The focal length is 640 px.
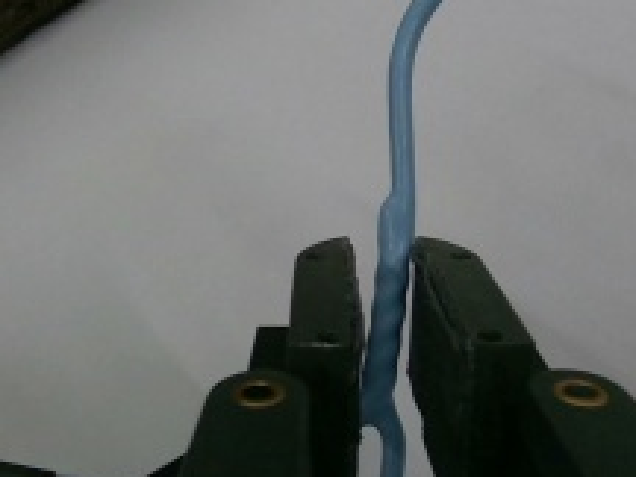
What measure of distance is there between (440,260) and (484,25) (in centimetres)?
16.2

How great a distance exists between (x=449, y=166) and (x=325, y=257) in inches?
4.30

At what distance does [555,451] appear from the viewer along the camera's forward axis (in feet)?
0.20

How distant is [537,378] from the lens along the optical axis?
0.07m

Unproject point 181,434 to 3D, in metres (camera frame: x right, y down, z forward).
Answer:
(-0.036, 0.051, 0.167)

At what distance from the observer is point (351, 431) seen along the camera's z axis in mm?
76

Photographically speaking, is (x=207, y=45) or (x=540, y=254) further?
(x=207, y=45)

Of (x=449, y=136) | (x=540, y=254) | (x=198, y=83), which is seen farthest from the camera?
(x=198, y=83)

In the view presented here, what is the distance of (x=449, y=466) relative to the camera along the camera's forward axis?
7.9 centimetres

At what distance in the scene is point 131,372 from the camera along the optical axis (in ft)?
0.59

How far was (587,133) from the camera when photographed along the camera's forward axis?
197mm

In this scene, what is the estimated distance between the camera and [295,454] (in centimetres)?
6.0

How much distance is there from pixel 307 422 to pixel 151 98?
0.651 feet

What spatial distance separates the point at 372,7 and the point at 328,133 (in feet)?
0.21

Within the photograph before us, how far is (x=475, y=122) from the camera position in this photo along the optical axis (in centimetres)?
20.7

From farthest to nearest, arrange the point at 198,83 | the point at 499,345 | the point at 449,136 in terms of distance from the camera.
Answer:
the point at 198,83 > the point at 449,136 > the point at 499,345

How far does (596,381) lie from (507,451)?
0.01 m

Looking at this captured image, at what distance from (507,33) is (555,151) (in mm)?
56

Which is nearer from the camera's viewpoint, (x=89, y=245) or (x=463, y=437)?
(x=463, y=437)

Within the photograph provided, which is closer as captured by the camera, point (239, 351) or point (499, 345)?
point (499, 345)

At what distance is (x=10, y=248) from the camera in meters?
0.21

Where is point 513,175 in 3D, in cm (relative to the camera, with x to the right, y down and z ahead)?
(5.9, -1.9, 19.3)

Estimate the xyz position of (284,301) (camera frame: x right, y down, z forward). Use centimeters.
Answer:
(-1.0, 1.8, 18.3)
